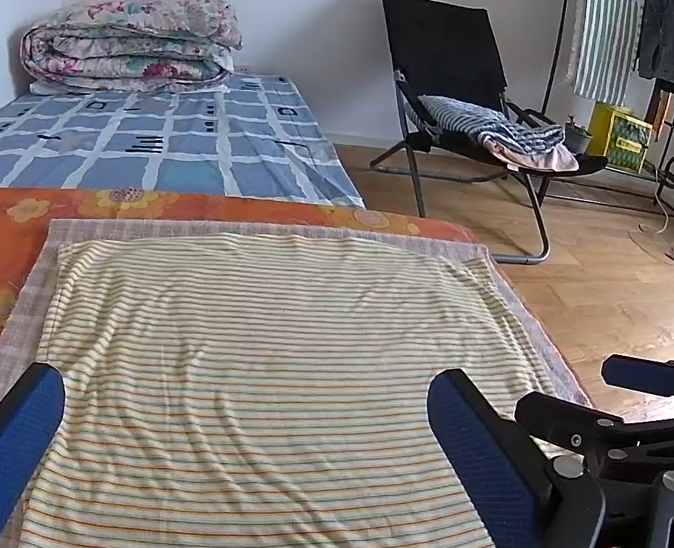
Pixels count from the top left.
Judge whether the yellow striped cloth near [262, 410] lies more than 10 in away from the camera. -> Yes
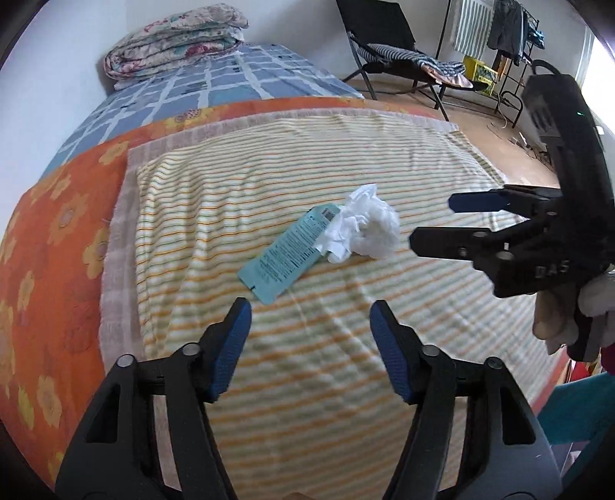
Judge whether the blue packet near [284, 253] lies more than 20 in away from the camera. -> No
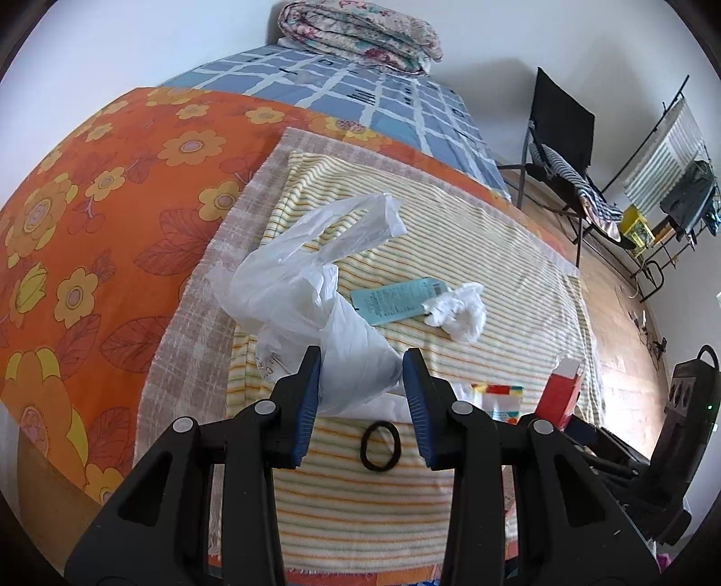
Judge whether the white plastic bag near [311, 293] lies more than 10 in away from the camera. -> No
